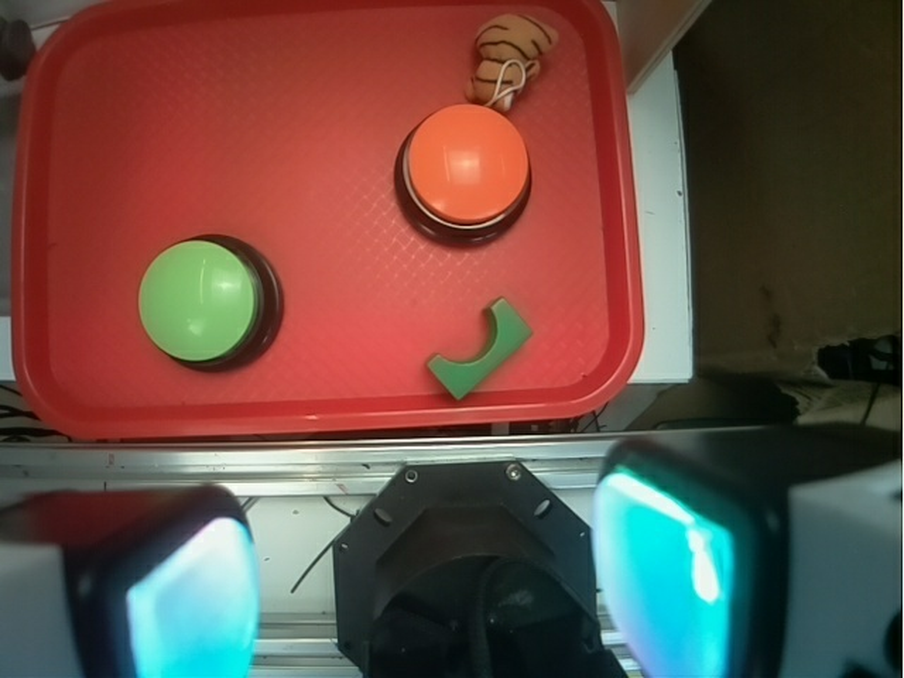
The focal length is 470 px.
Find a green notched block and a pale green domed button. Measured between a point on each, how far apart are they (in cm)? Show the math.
Green notched block: at (489, 363), depth: about 28.3 cm
Pale green domed button: at (202, 300), depth: about 26.9 cm
Difference in the image plane: about 17.3 cm
Depth difference = 28.3 - 26.9 = 1.4 cm
Distance = sqrt(difference in the image plane^2 + depth difference^2) = sqrt(17.3^2 + 1.4^2) = 17.4 cm
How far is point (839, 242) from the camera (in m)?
0.247
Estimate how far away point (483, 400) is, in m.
0.300
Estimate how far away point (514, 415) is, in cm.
29.6
